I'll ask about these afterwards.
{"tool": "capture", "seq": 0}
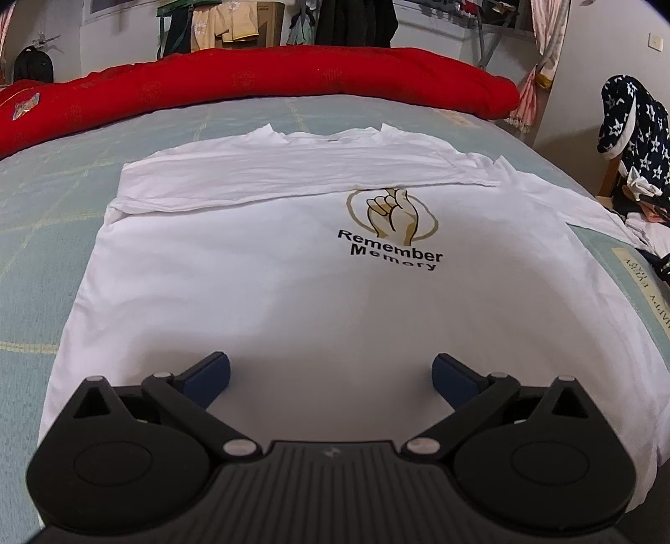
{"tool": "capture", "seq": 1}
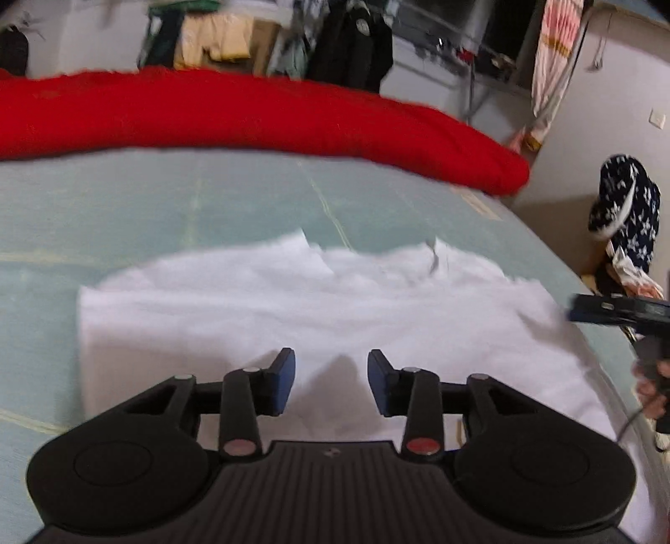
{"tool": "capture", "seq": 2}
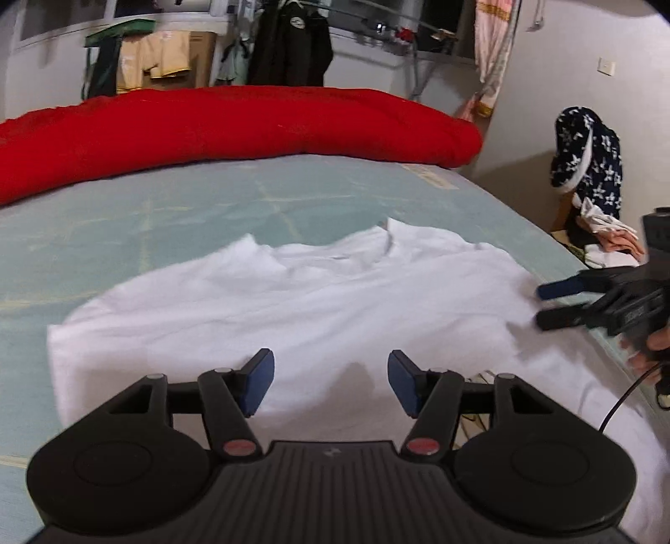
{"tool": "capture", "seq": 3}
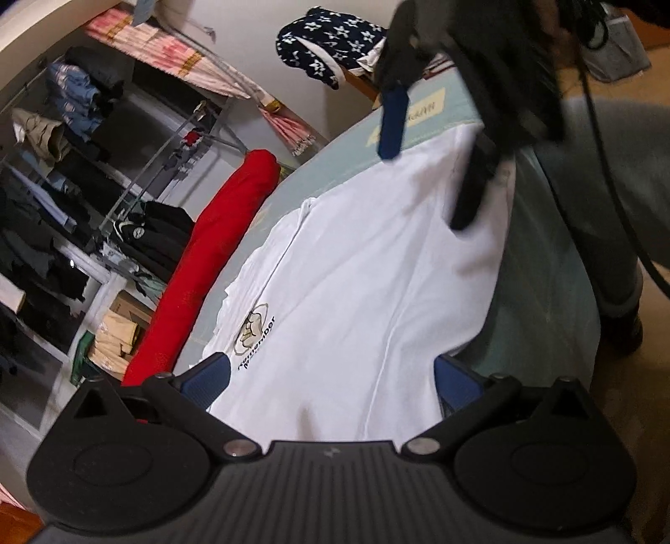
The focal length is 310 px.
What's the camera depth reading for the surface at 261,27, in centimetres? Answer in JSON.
{"answer_cm": 126.6}
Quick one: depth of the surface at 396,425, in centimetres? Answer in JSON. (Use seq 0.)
{"answer_cm": 12.7}
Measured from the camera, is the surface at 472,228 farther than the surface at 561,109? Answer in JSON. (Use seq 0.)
{"answer": false}
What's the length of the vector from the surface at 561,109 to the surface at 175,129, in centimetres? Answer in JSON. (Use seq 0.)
{"answer_cm": 187.6}
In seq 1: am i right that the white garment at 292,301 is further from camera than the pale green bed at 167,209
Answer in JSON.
{"answer": false}
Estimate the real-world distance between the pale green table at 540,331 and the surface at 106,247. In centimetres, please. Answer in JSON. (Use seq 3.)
{"answer_cm": 216.5}
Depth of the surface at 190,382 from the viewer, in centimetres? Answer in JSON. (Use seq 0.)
{"answer_cm": 9.6}
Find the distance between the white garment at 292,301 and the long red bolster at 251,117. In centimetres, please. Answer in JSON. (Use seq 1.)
{"answer_cm": 36.1}
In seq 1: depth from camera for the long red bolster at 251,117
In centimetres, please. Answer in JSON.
{"answer_cm": 43.1}
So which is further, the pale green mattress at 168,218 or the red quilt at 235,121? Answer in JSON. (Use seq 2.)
{"answer": "red quilt"}
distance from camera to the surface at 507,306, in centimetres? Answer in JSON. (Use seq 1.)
{"answer_cm": 29.5}
